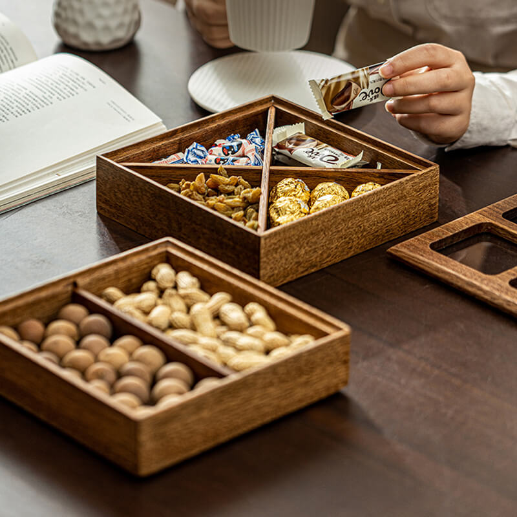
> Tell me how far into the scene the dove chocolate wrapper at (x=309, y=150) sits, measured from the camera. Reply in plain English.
Maybe 38.7 inches.
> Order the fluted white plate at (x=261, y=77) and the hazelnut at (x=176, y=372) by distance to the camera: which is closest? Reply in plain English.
The hazelnut is nearer.
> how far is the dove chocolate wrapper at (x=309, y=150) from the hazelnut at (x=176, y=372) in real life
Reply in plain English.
Roughly 12.1 inches in a straight line.
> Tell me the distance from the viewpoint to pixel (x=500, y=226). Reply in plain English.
The camera is 37.0 inches from pixel (x=500, y=226).
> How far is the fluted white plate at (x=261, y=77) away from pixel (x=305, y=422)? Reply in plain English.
approx 20.3 inches
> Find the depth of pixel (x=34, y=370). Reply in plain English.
It's roughly 28.7 inches from the lens.
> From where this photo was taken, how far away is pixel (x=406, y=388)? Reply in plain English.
That's 31.0 inches.
